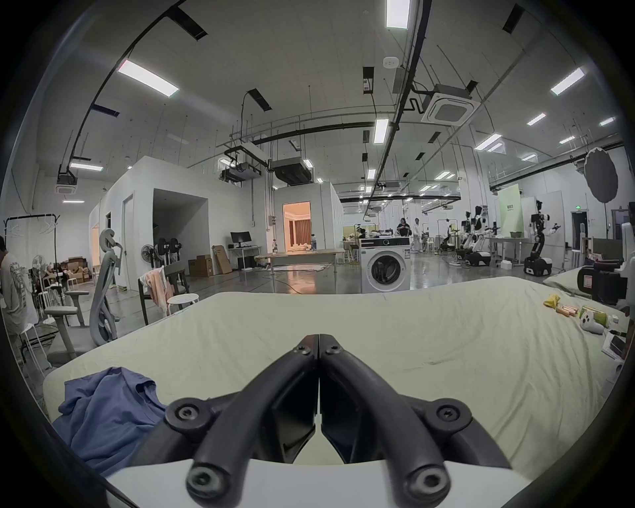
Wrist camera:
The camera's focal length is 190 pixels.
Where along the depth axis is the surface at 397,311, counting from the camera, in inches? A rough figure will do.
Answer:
Approx. 26 inches
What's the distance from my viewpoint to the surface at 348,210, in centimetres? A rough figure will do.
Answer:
Approx. 804 centimetres
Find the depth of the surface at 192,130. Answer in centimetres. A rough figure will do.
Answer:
Approx. 475 centimetres
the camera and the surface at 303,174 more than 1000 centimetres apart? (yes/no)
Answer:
No
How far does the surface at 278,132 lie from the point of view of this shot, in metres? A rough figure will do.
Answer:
Approx. 5.91 metres
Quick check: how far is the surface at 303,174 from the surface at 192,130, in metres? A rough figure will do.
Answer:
Approx. 4.57 metres
